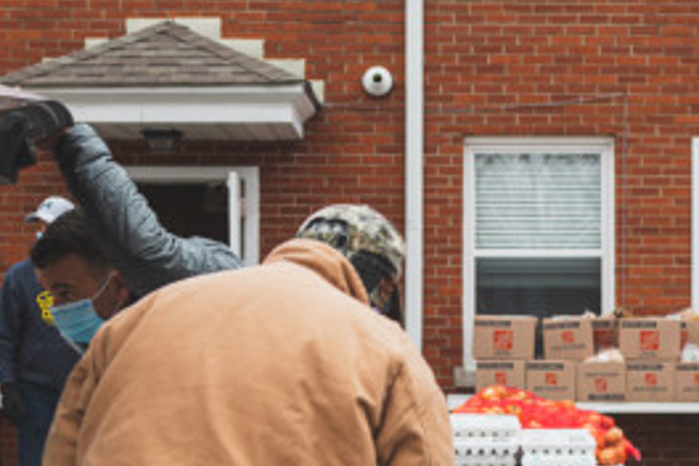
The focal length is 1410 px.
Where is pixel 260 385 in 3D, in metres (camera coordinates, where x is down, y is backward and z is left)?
(0.27, -2.53, 0.16)

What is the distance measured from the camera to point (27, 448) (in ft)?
26.6

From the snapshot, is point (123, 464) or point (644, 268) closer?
point (123, 464)

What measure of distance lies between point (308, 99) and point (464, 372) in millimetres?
2431

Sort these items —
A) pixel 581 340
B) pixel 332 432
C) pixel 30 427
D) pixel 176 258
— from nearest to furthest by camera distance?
pixel 332 432 < pixel 176 258 < pixel 30 427 < pixel 581 340

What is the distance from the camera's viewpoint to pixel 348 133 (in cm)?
1118

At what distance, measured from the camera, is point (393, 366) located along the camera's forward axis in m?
2.61

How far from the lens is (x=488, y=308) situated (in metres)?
11.3

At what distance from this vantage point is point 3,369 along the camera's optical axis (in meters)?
8.18

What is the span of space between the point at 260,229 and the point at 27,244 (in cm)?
181

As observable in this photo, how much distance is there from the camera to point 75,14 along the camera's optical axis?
1143 centimetres

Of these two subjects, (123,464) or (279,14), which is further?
(279,14)

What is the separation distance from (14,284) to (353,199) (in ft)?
11.8

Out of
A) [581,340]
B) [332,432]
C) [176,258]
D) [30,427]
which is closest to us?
[332,432]

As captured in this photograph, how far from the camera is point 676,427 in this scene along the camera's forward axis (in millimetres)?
10874

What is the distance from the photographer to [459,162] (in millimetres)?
11166

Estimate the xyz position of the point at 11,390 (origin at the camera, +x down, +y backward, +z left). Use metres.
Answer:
(0.89, -8.15, 1.89)

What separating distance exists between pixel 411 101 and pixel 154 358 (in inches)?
338

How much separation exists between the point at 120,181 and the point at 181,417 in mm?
1449

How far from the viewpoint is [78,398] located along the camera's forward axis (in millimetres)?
2849

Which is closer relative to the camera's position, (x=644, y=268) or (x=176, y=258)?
(x=176, y=258)

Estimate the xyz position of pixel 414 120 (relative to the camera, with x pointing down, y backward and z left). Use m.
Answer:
(-0.88, -11.06, -0.51)

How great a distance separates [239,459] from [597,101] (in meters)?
9.00
